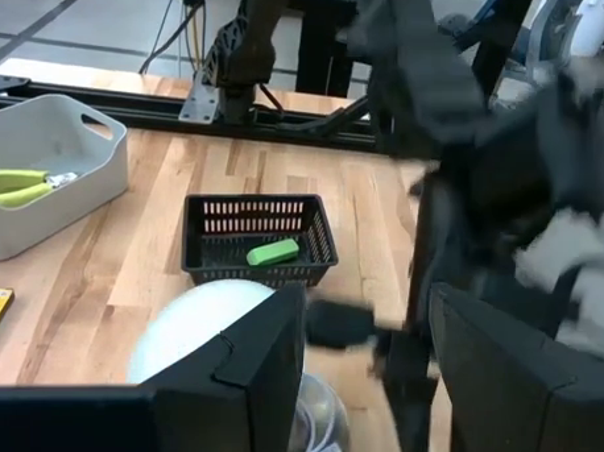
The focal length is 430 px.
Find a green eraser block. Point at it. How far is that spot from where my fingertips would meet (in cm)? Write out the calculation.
Where the fingertips would meet: pixel (369, 298), depth ≈ 11.0 cm
Green eraser block: pixel (277, 252), depth ≈ 47.4 cm
Forward = object depth - fingertip depth = 47.4 - 11.0 = 36.4 cm
Right of the fingertips ≈ -6.8 cm
Down from the fingertips ≈ 1.2 cm
Total distance = √(forward² + right² + down²) = √(36.4² + (-6.8)² + 1.2²) = 37.0 cm
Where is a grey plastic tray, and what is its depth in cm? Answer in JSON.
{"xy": [33, 135], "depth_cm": 53.8}
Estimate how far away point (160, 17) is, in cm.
307.5
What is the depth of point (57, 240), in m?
0.47
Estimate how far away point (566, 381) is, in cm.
5.9
